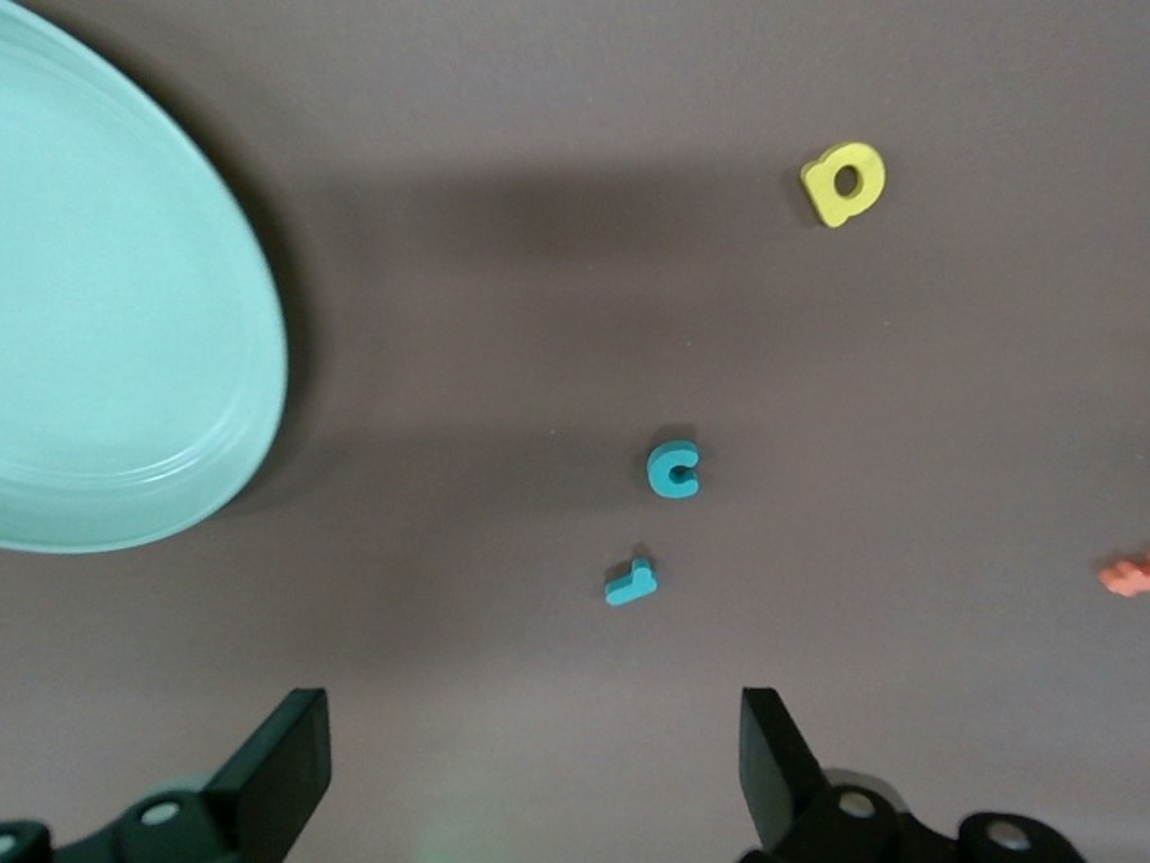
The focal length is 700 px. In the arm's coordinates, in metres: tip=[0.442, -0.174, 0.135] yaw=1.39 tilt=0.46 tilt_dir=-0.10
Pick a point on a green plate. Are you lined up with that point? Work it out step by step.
Green plate: at (146, 351)
Where the gripper would land: (539, 413)
Offset right in the image ≈ -0.145 m
Offset up in the image ≈ 0.037 m
Image right, in the arm's axes = (cos(yaw), sin(yaw)) = (cos(1.39), sin(1.39)) = (0.180, 0.984)
Image up, in the arm's axes = (-sin(yaw), cos(yaw)) = (-0.984, 0.180)
Move = offset right · image right + offset up · image up = -0.145 · (0.180, 0.984) + 0.037 · (-0.984, 0.180) = (-0.063, -0.136) m
New position = tip + move = (0.442, -0.174) + (-0.063, -0.136) = (0.379, -0.310) m
Length of the move = √((-0.063)² + (-0.136)²) = 0.150 m
Lined up (within 0.02 m)? 0.150 ≥ 0.02, so no
